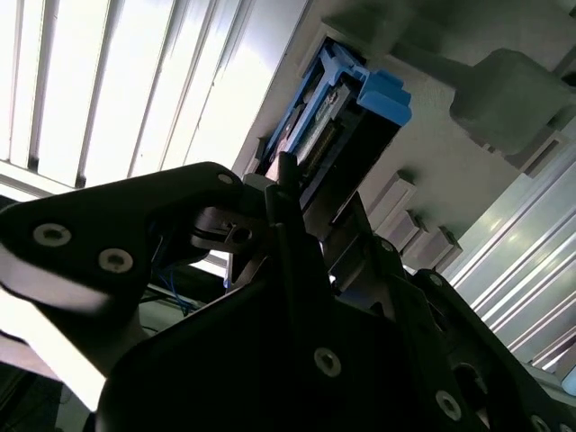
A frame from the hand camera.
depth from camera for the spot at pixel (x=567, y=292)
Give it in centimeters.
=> About 35.6cm.
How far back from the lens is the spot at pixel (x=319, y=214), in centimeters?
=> Estimated at 14.2cm.
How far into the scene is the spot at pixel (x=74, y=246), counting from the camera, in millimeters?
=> The spot at pixel (x=74, y=246) sits about 68mm away.
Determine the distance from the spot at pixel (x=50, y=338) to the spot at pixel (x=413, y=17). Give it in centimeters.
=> Close to 25.7cm.
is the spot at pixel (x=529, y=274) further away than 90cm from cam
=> No
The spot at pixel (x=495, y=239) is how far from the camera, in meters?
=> Approximately 0.325m.
